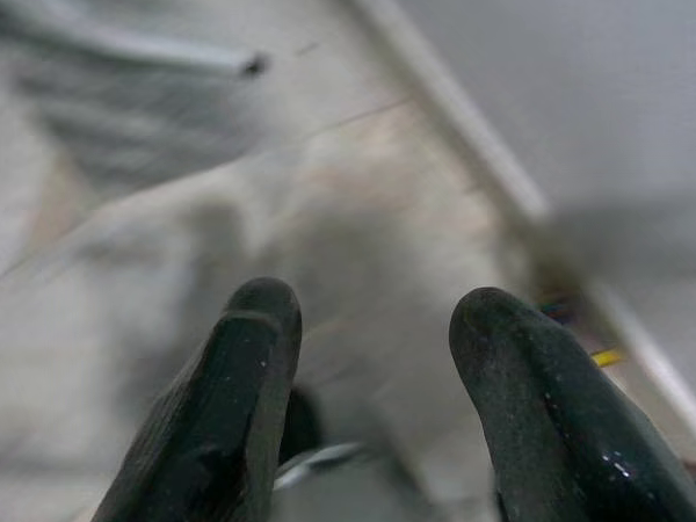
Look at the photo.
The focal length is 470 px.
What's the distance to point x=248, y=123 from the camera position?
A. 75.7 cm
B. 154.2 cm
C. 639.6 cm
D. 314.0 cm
A

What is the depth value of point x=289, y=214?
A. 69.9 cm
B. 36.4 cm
A

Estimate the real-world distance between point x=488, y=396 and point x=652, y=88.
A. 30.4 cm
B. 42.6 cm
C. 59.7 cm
B

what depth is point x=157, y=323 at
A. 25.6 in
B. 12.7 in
A

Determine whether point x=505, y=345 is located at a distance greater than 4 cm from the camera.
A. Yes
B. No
A

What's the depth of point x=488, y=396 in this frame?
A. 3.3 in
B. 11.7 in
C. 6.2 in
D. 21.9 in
A

